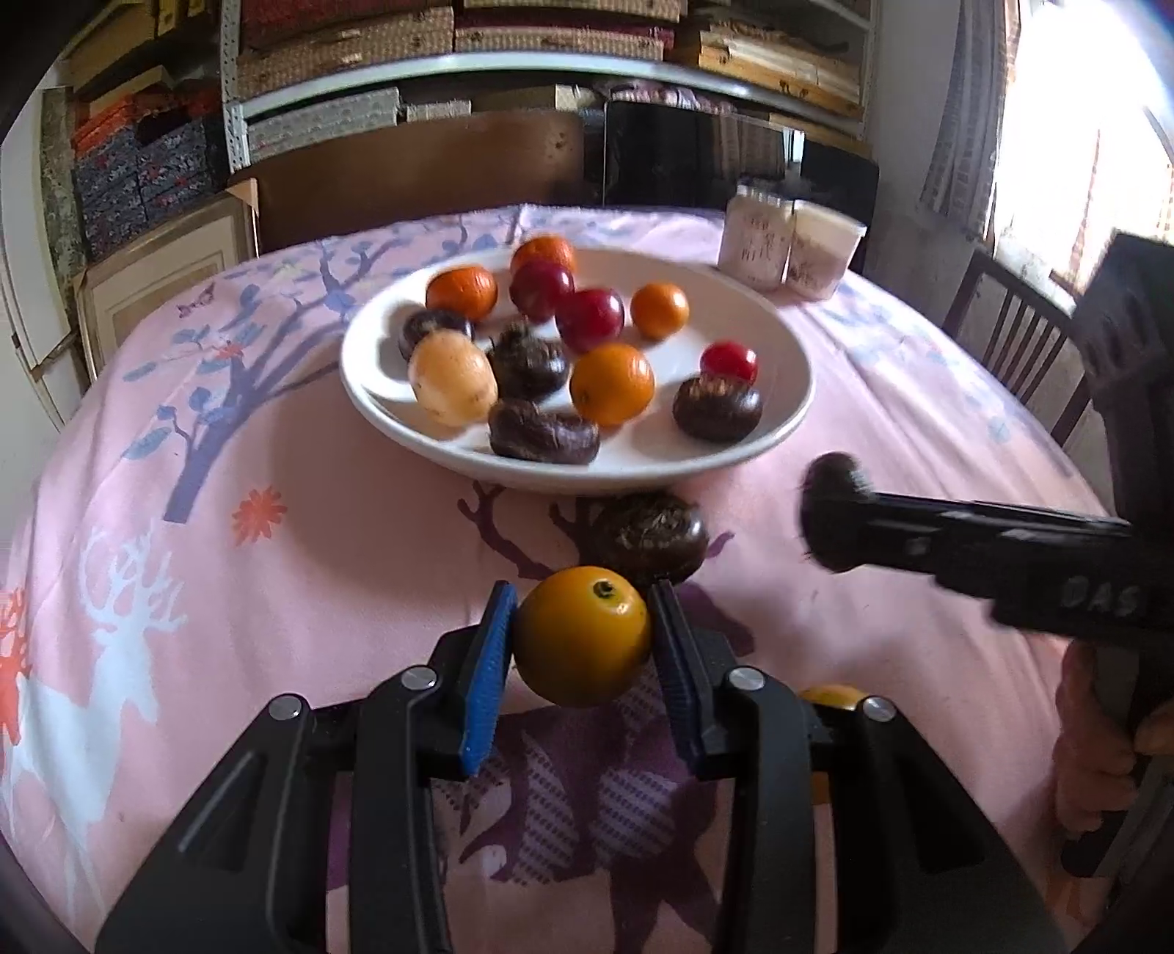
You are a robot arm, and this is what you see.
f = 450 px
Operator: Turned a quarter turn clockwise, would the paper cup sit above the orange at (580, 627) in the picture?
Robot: No
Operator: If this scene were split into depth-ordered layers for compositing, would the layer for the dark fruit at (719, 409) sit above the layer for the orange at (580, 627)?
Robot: No
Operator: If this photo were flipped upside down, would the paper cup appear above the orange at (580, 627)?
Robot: No
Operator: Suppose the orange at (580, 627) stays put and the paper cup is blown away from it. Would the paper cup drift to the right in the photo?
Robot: Yes
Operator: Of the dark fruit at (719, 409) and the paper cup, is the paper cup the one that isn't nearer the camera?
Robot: Yes
